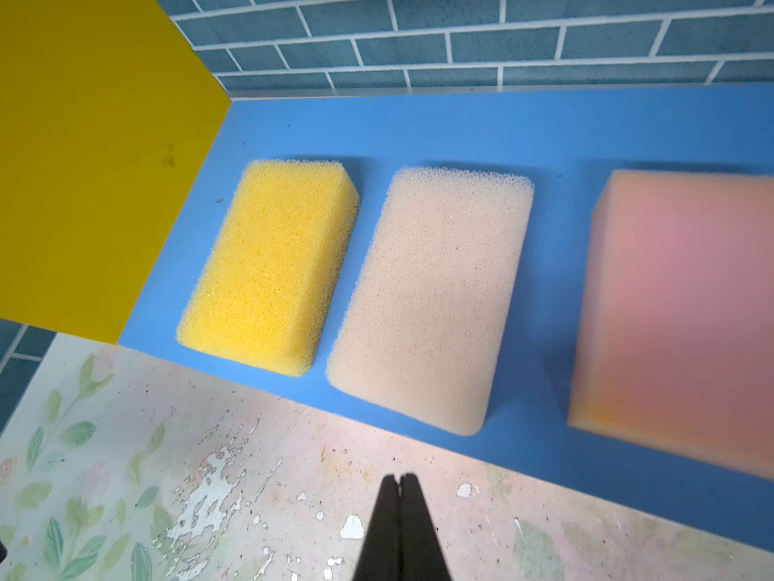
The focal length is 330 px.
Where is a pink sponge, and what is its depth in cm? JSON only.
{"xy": [715, 361], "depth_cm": 11.0}
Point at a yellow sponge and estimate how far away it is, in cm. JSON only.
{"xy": [254, 315], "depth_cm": 16.7}
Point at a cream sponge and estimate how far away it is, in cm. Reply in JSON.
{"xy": [418, 340], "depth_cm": 14.2}
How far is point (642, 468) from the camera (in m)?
0.13
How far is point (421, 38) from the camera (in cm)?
39.7
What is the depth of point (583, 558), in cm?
23.8
